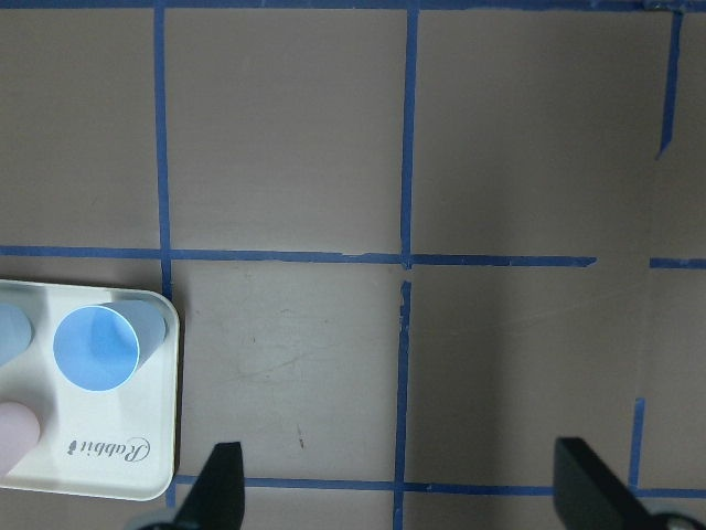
What's the z-distance of point column 677, row 123 from the camera, in mm?

485

What is the distance between the camera and point column 268, row 92, in mm?

491

Determine the distance from point column 268, row 92 to point column 612, row 245. Answer in mm.

366

